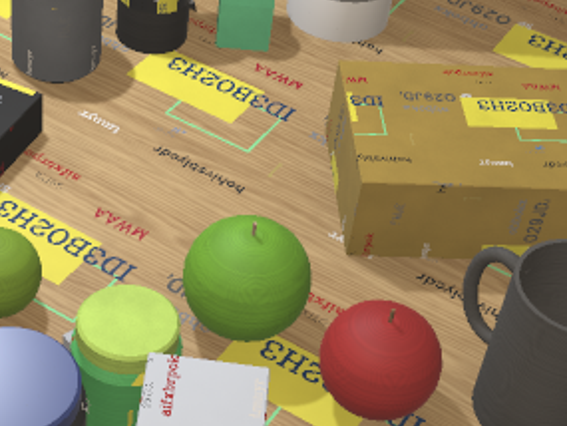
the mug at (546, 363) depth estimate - 82.0 centimeters.
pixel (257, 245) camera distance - 87.1 centimeters.
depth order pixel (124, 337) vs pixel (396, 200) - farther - Pixel (396, 200).
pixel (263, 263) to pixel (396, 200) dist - 13.2 centimeters.
